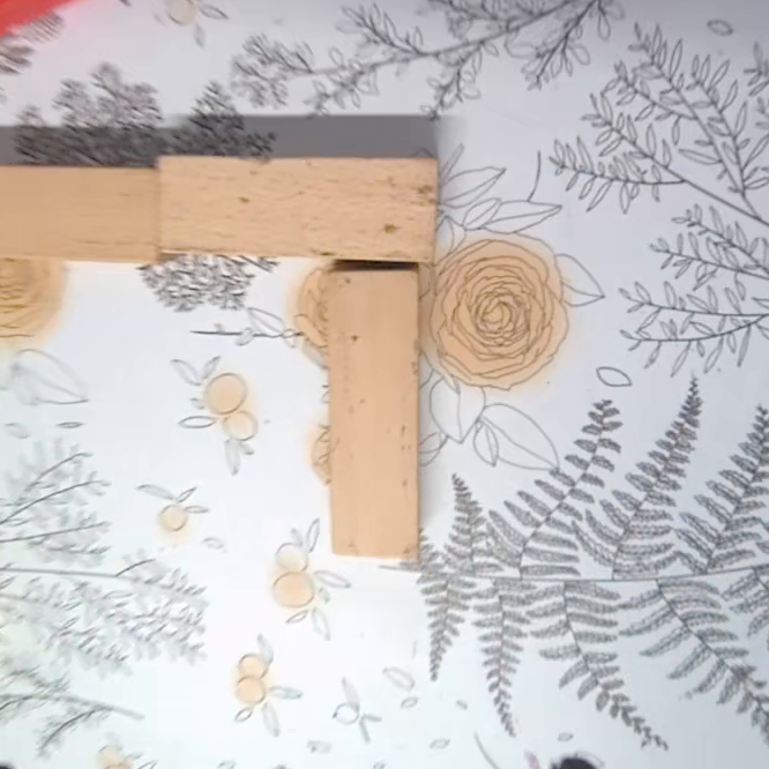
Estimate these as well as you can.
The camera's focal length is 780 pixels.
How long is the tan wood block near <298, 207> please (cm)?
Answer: Roughly 7.4 cm at its longest.
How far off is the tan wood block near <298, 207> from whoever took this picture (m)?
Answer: The camera is 0.205 m from the tan wood block near <298, 207>.
